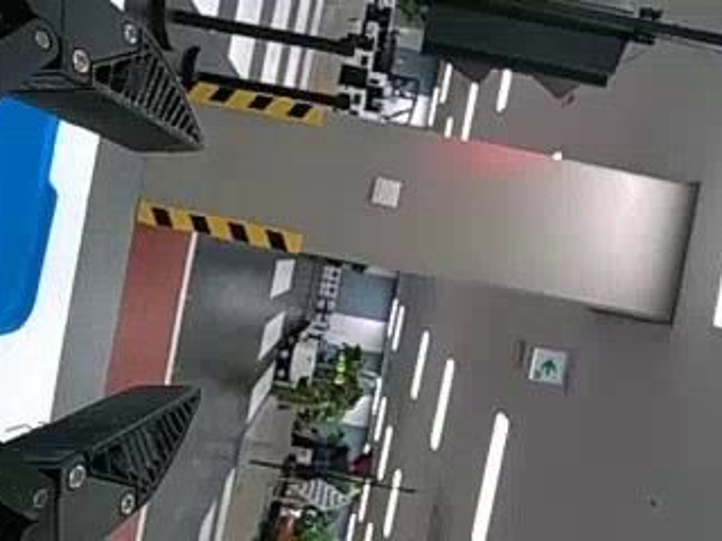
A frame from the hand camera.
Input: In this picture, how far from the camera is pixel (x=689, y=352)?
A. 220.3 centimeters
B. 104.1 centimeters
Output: A
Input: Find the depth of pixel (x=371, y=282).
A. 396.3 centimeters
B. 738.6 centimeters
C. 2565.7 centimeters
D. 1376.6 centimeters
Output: D
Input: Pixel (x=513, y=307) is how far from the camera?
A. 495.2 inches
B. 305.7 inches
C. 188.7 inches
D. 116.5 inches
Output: C
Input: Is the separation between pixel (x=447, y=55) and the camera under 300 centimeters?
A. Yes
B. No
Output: A
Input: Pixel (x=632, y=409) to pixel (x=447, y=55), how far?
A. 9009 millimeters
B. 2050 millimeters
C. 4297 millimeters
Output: B
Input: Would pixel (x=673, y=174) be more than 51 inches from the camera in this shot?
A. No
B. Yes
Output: B
